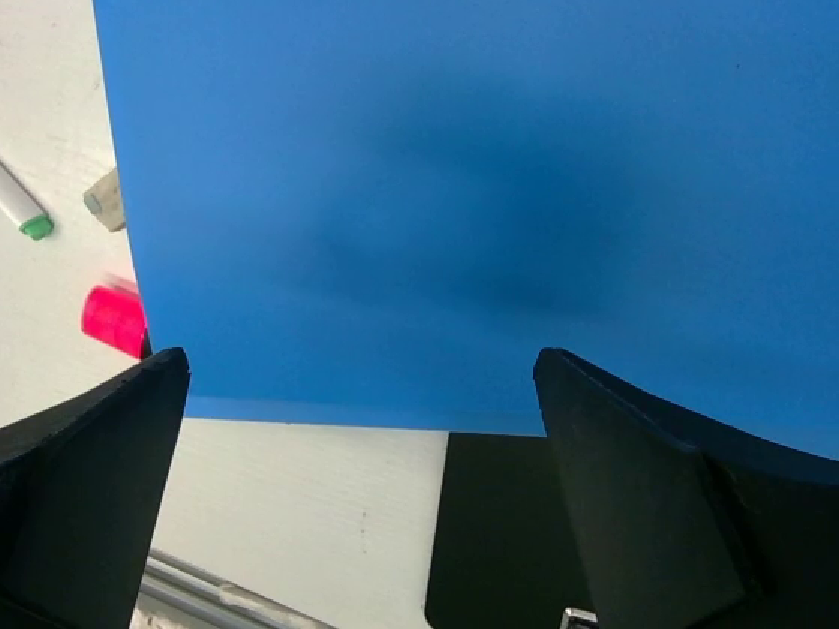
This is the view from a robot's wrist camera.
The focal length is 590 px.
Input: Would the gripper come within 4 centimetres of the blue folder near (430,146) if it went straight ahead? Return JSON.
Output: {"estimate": true}
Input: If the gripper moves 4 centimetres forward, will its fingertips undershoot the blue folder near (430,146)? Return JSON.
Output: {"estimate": true}
